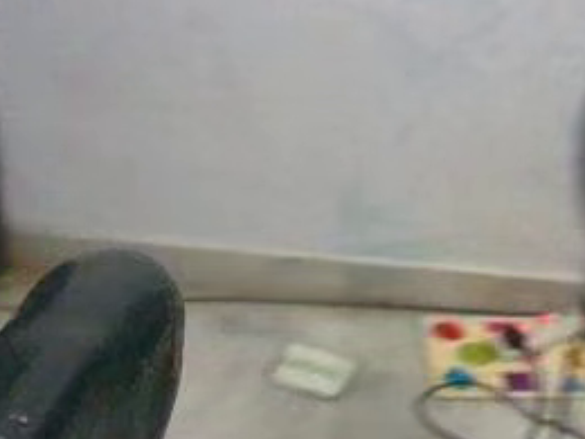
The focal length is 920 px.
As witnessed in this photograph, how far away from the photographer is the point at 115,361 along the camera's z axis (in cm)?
7.8

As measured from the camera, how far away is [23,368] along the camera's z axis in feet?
0.239

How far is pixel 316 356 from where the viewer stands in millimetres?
1379

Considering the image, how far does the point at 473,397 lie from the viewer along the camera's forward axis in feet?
4.308

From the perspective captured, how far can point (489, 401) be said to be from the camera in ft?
4.278

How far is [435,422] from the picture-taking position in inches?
49.83

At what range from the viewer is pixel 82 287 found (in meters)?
0.086
